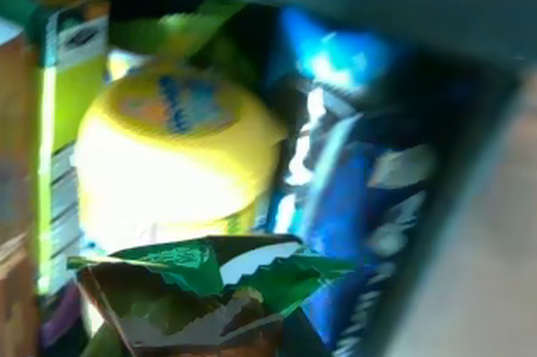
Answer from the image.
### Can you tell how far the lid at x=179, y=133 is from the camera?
That's 14.7 cm.

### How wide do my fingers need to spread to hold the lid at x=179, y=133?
I'd put it at 5.5 cm.

